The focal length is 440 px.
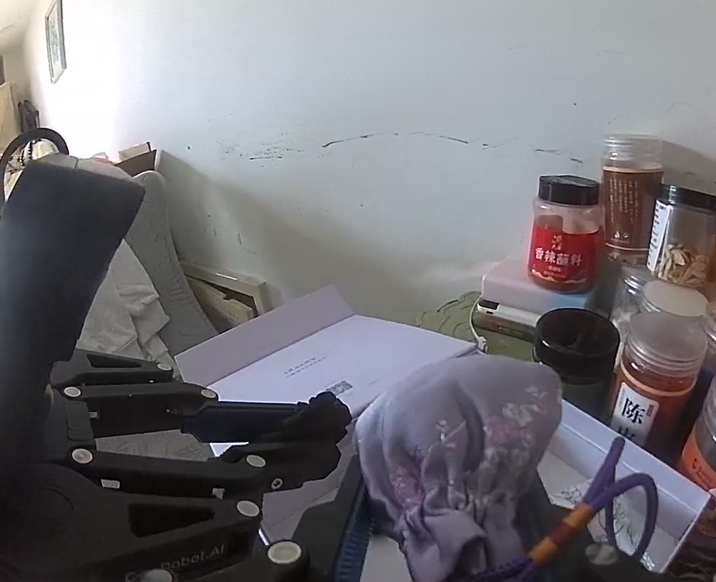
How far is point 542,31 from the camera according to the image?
1.195ft

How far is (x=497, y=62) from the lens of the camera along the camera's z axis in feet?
1.36

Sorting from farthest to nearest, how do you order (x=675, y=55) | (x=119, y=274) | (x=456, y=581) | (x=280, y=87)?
(x=119, y=274)
(x=280, y=87)
(x=675, y=55)
(x=456, y=581)

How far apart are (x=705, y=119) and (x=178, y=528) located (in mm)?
469

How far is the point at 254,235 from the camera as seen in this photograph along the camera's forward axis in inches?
33.47

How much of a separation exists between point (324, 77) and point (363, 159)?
139mm

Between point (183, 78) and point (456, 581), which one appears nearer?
point (456, 581)

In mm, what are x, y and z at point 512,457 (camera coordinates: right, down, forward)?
(34, 37, 88)

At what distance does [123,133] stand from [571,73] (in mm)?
1216

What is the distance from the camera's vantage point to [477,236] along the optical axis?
1.709ft

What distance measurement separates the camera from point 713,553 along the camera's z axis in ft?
0.63

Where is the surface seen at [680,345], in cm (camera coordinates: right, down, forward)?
(21.4, 3.1, 23.5)

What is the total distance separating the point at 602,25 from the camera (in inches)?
12.59

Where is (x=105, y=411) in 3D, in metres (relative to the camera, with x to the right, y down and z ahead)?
(-0.102, 0.042, 0.149)

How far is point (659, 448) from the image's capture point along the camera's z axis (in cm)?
25.6

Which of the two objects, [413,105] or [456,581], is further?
[413,105]

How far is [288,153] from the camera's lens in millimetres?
692

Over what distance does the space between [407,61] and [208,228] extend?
2.096 feet

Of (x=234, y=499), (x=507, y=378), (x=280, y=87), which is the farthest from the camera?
(x=280, y=87)

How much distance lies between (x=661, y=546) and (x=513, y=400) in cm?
24.9

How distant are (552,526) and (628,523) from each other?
0.25 m

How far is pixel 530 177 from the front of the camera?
0.44m

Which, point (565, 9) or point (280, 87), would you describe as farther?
point (280, 87)
